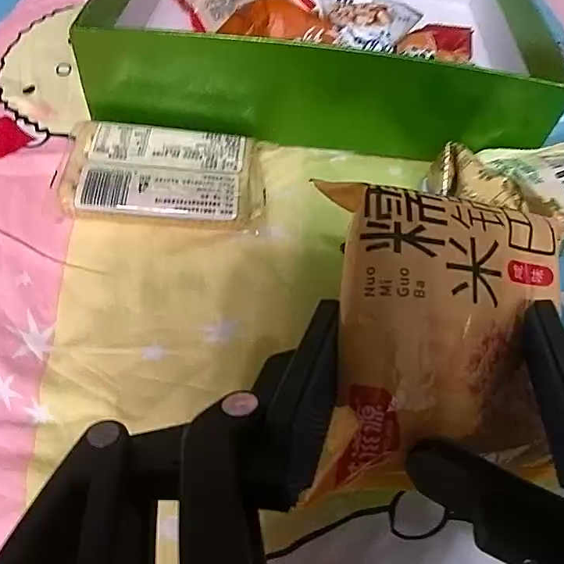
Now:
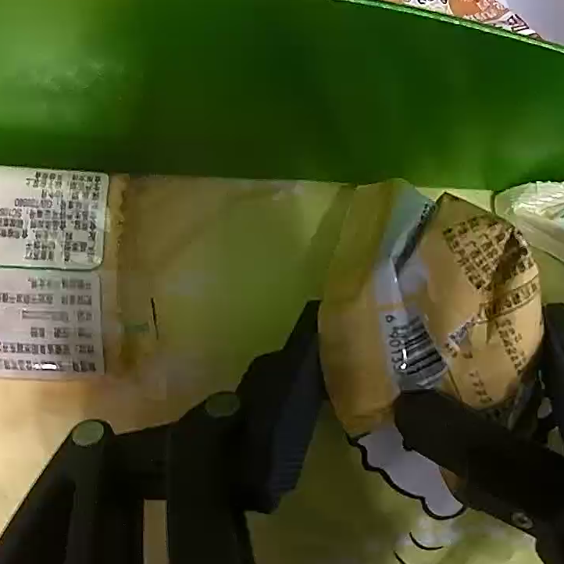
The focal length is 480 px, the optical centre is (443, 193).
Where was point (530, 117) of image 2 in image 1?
[460, 107]
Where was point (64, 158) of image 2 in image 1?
[220, 131]
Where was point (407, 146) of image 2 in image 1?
[398, 127]
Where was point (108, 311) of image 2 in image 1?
[242, 191]
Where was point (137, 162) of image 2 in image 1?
[259, 135]
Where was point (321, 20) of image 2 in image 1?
[344, 60]
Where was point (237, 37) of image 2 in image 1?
[311, 68]
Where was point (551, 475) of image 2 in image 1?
on the gripper
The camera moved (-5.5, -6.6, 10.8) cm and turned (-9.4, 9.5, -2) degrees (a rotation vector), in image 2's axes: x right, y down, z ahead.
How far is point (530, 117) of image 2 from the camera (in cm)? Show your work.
Match in image 1: (460, 107)
Lens distortion: small
Without the rotation = (460, 107) rotated by (9.4, -9.5, 2) degrees = (383, 21)
Parallax in x = 383 - 530 = -147 px
Pixels from centre = 383 - 443 = -60 px
Depth = (focal length * move right - pixels from centre * move ahead) / parallax = (480 * (-5.5) - (-60) * 10.8) / (-147) = (-2640 - (-648)) / (-147) = -1992 / (-147) = 13.6 cm
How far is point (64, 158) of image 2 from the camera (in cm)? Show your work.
Match in image 1: (220, 131)
Lens distortion: too large to triangulate
Estimated depth ~ 9.9 cm
